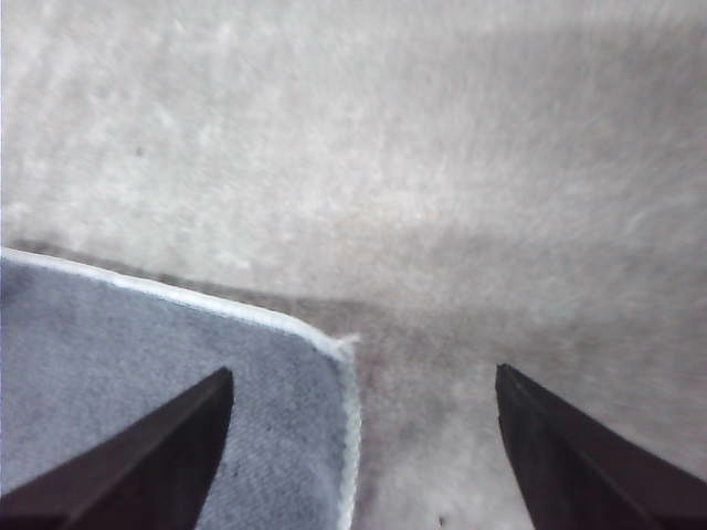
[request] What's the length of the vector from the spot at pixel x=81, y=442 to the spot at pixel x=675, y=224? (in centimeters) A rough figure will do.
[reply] 22 cm
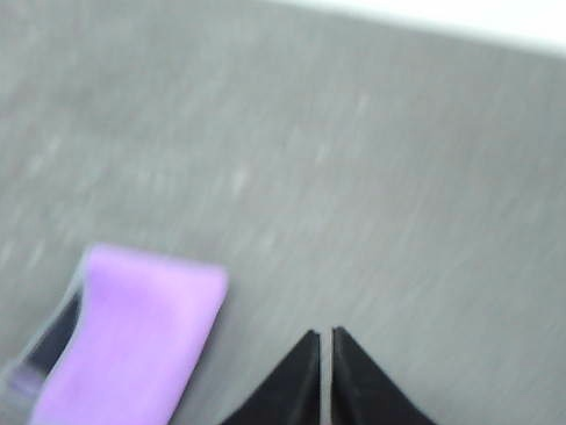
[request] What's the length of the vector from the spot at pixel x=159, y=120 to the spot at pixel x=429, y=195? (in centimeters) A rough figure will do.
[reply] 29 cm
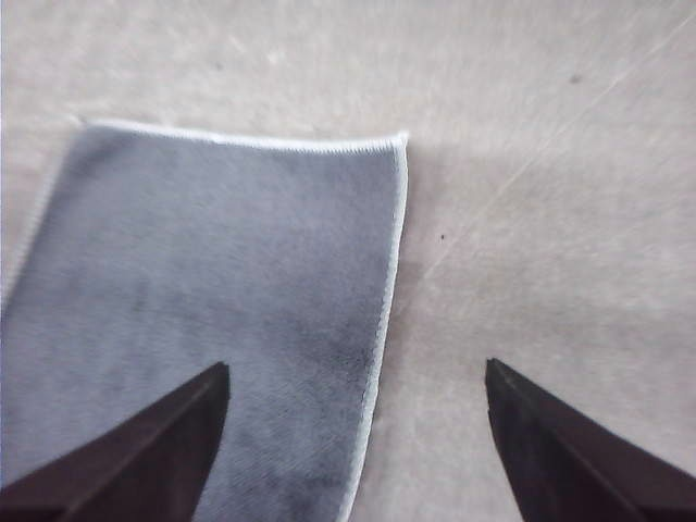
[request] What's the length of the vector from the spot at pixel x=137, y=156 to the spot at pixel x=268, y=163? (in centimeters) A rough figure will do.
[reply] 9 cm
